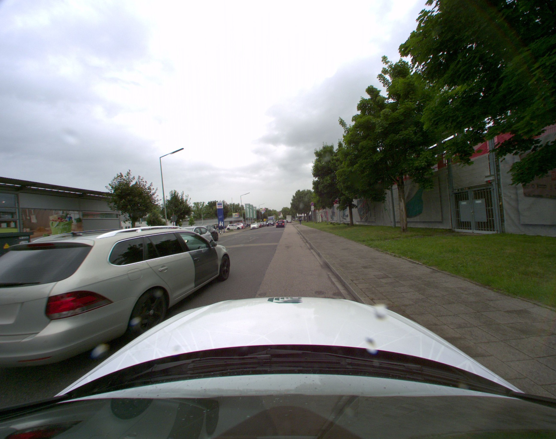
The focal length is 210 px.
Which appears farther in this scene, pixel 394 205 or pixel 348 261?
pixel 394 205

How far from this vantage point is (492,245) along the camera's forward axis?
610 centimetres

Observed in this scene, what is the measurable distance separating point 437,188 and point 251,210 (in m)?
53.6

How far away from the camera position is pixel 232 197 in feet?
147

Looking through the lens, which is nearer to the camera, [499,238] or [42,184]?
[499,238]

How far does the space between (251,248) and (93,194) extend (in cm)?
1577

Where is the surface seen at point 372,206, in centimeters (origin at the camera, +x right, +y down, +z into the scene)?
(924, -122, 2134)

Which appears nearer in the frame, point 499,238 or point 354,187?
point 499,238

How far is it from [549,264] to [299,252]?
23.0 feet

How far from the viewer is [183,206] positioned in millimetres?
27552

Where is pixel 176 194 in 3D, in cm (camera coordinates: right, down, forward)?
(-1388, -312, 2751)

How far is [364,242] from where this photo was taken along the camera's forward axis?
375 inches

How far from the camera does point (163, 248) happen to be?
340 cm

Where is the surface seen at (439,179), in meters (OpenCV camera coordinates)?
(8.81, -2.12, 11.63)

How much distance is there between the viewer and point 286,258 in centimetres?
818

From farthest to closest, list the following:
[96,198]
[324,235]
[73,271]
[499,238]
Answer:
[96,198] > [324,235] > [499,238] > [73,271]

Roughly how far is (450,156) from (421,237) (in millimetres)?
4182

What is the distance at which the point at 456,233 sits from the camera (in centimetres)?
1003

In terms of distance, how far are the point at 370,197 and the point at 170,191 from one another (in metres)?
25.4

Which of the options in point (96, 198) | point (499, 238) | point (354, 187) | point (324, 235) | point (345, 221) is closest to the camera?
point (499, 238)

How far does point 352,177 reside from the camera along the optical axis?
12952mm

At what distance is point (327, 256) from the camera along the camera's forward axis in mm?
7577

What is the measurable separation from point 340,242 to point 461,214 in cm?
609
